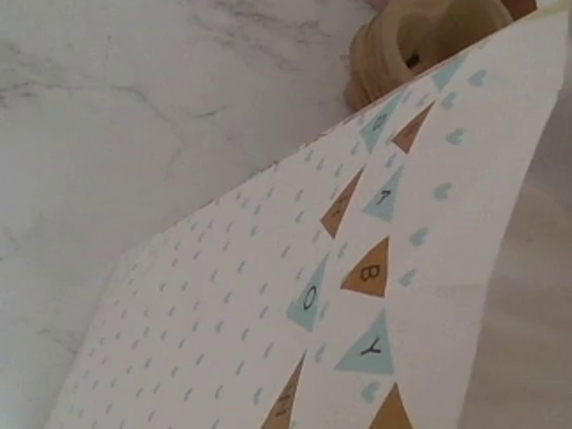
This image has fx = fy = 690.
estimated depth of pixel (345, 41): 0.440 m
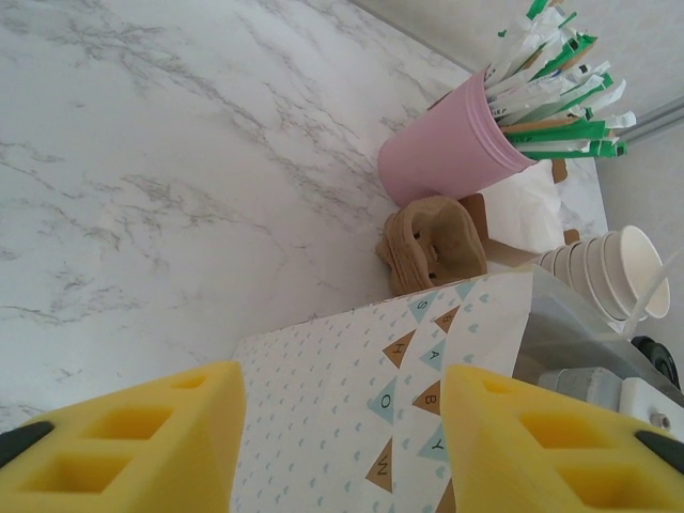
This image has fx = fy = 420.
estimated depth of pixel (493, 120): 0.371 m
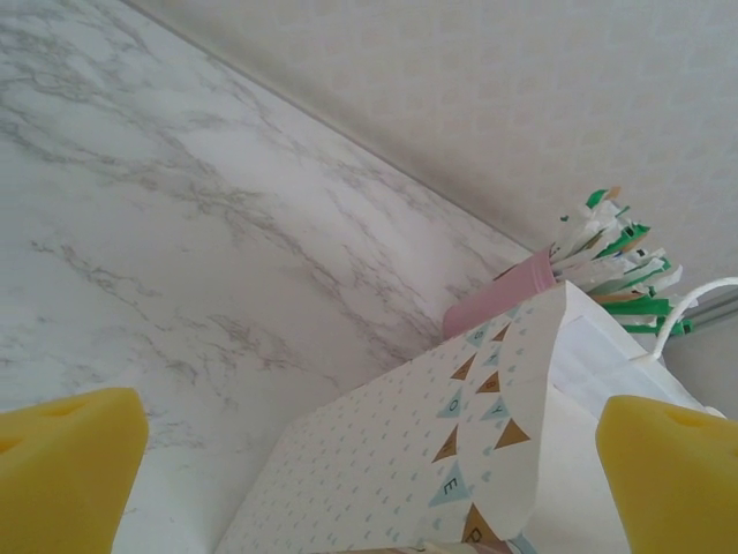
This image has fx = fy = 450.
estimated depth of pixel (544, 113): 0.589 m
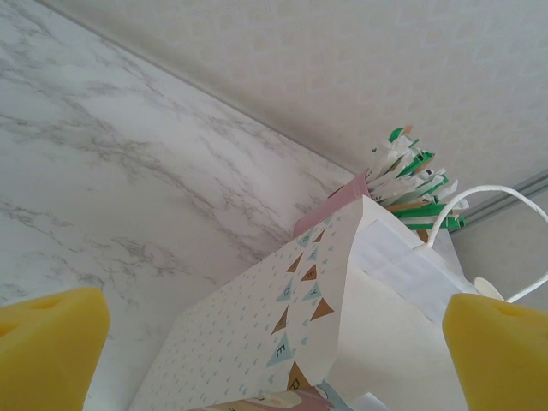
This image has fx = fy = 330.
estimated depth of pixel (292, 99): 0.647 m
